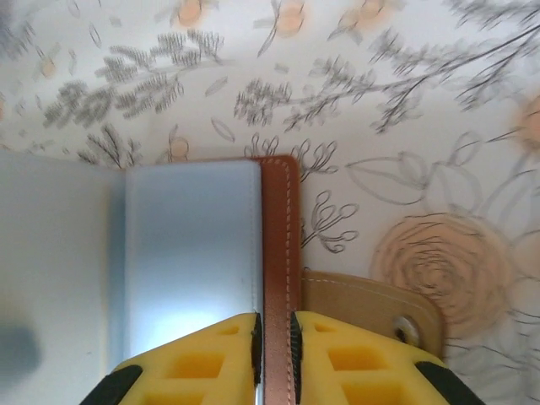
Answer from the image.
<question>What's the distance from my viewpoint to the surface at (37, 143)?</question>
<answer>It's 172mm away.</answer>
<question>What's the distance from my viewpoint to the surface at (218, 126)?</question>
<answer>It's 132mm away.</answer>
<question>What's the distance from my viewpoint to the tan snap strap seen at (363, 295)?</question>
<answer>It's 107mm away.</answer>
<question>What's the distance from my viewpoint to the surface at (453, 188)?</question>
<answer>It's 101mm away.</answer>
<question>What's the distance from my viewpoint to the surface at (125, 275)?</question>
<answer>It's 128mm away.</answer>
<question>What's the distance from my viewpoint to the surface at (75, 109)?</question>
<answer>It's 163mm away.</answer>
